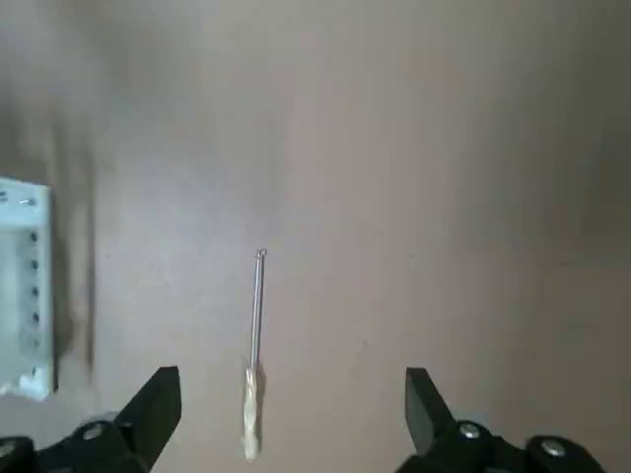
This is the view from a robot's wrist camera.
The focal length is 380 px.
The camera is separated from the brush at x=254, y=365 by 13.0 inches.
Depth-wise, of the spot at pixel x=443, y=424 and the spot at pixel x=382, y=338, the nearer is the spot at pixel x=443, y=424.
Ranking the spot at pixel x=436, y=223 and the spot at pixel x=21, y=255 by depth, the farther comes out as the spot at pixel x=21, y=255.
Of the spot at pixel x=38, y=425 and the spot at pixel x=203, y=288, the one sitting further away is the spot at pixel x=38, y=425.
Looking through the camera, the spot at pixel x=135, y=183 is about 12.7 inches away.
